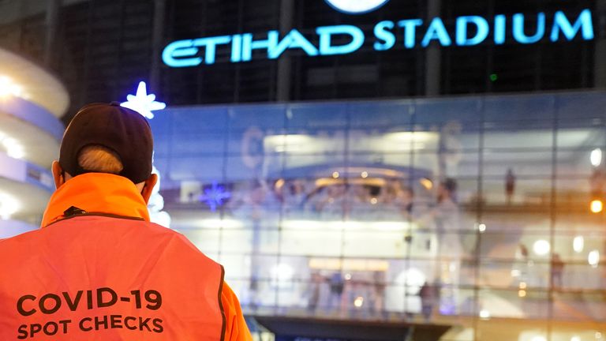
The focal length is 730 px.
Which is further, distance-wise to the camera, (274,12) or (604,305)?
(274,12)

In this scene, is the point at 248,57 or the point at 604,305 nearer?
the point at 604,305

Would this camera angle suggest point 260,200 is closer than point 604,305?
No

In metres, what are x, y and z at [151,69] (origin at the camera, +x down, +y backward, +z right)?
(-3.89, -28.34, -5.84)

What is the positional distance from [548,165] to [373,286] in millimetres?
7085

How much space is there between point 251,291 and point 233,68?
843 centimetres

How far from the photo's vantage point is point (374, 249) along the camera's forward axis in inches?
992

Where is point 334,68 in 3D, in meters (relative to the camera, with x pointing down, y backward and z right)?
(-3.71, -26.62, 1.13)

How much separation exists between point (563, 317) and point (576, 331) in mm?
553

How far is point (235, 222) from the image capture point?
27.0m

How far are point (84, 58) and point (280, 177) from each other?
10123mm

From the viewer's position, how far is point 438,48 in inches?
1016

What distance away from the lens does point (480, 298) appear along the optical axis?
23891 mm

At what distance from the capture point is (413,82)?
26.1m

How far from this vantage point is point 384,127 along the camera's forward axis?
26.1 m

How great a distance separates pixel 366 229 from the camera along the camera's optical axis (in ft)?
83.8

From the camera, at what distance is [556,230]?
78.6ft

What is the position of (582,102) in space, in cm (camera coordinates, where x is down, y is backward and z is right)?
(-226, -2428, 926)

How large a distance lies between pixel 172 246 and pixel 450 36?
25.1 meters

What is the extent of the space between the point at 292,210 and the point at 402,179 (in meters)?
4.08

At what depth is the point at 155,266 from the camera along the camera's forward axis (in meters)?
0.98
